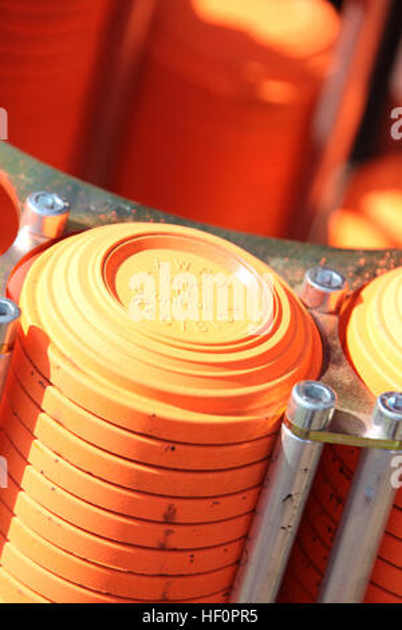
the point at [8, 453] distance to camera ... 650 millimeters.
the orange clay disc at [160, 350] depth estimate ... 623 millimeters.
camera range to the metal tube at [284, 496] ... 650 millimeters.
